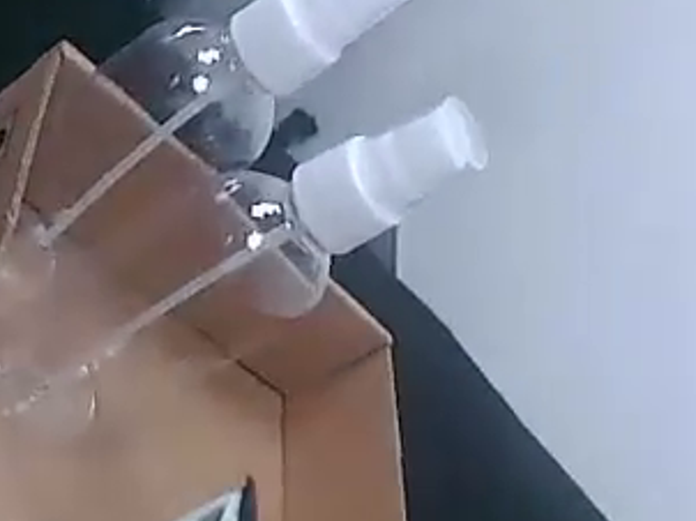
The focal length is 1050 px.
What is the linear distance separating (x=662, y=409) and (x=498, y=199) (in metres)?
0.429

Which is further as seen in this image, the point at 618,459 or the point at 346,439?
the point at 618,459

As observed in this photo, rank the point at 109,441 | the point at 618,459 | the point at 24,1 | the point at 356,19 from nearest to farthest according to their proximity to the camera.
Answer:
1. the point at 356,19
2. the point at 109,441
3. the point at 24,1
4. the point at 618,459

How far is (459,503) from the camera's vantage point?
0.503 m

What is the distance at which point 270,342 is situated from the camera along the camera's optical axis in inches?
15.76

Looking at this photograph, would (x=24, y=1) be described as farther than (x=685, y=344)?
No

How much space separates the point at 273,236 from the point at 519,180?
1.189 metres

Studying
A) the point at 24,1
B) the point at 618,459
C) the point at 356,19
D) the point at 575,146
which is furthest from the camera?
the point at 575,146

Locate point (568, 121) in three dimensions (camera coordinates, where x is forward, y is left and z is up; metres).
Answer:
(1.415, -0.294, 0.185)

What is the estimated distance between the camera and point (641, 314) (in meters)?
1.179

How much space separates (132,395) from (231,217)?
0.104 m

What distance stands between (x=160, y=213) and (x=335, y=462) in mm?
134

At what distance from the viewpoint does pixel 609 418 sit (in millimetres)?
1141

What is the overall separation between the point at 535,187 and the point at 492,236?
8.5 cm

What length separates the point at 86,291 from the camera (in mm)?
329

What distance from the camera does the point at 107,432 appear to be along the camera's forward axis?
1.071ft

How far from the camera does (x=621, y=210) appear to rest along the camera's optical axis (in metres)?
1.275

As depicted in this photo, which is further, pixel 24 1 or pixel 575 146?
pixel 575 146

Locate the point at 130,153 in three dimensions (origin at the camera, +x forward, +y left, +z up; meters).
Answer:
(0.298, 0.061, 0.030)

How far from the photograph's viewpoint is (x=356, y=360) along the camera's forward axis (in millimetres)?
414

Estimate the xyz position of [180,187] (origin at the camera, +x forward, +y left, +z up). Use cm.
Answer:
(28.6, 4.5, 1.9)

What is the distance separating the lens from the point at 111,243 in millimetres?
314
